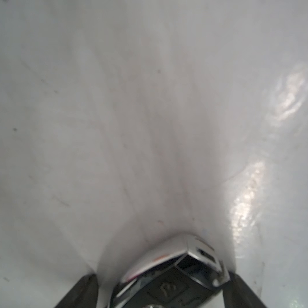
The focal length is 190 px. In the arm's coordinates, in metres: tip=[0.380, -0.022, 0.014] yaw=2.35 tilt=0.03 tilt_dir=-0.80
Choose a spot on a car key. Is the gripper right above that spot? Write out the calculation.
Car key: pixel (167, 288)
Where the gripper would land: (163, 283)
Error right in the image ≈ 0.002 m
Error up in the image ≈ 0.018 m, after correcting for the viewing angle (in raw pixels, the point is below the landing spot)
Image right, in the arm's axes = (cos(yaw), sin(yaw)) = (cos(2.35), sin(2.35)) = (-0.703, 0.711)
Image up, in the arm's axes = (-sin(yaw), cos(yaw)) = (-0.711, -0.703)
Move = error right × image right + error up × image up = 0.002 × (-0.703, 0.711) + 0.018 × (-0.711, -0.703) = (-0.014, -0.011) m
Goal = tip + move = (0.380, -0.022) + (-0.014, -0.011) = (0.366, -0.033) m
Distance to move = √((-0.014)² + (-0.011)²) = 0.018 m
Lined up (within 0.02 m)? 0.018 < 0.02, so yes
